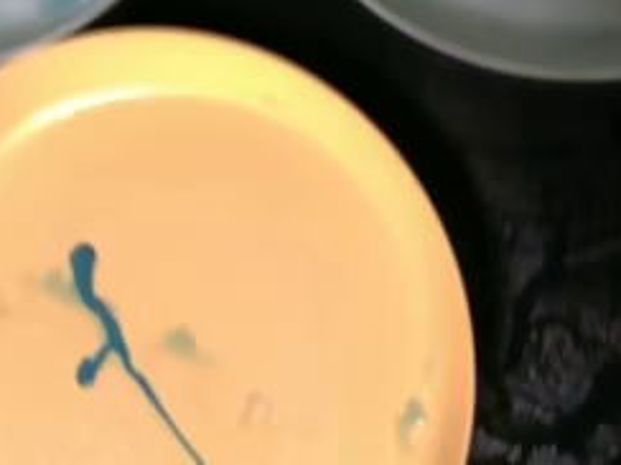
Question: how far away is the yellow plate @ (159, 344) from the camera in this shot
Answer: 24 cm

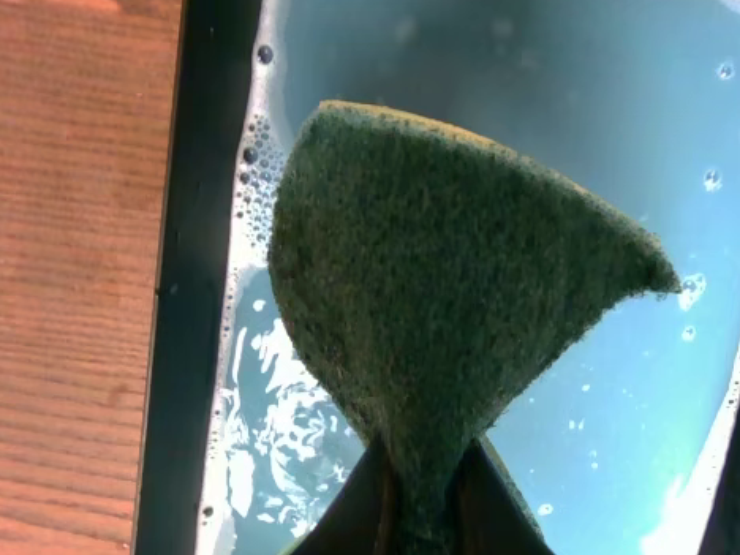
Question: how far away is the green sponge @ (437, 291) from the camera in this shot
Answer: 8 cm

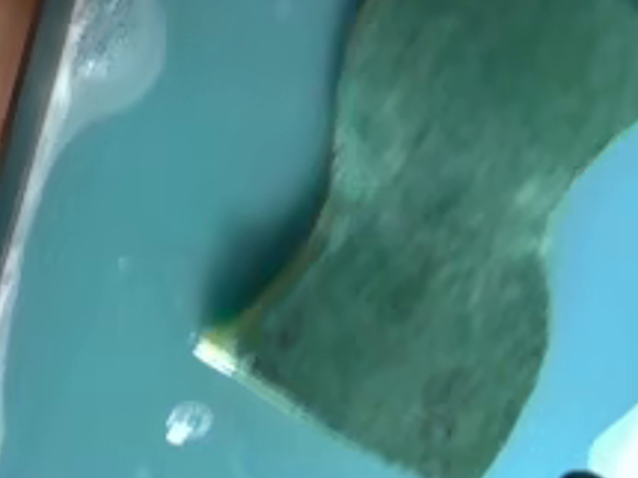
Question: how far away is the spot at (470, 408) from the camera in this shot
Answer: 22 cm

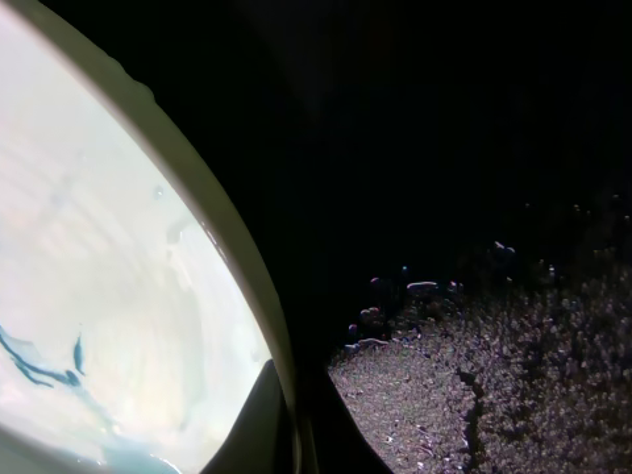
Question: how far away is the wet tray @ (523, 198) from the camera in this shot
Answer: 8 cm

